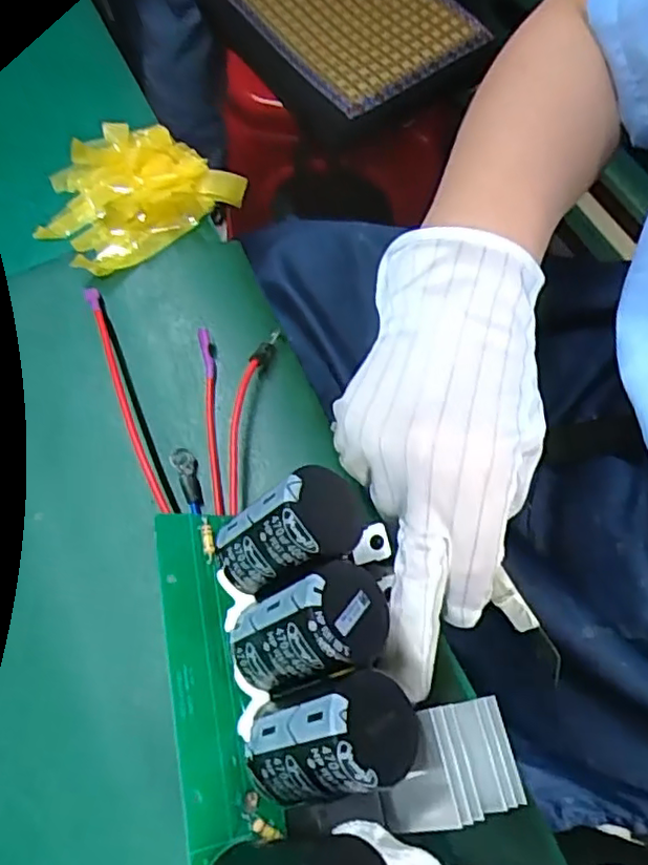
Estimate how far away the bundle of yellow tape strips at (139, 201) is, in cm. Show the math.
Edges: (72, 140), (201, 221)
Physical size ≈ 9.1 cm
Size in the image = √((201 - 72)² + (221 - 140)²) = 152 px
Focal length ≈ 640 px
Distance from the camera = focal length × physical size / size in the image = 640 × 9.1 / 152 = 38.3 cm
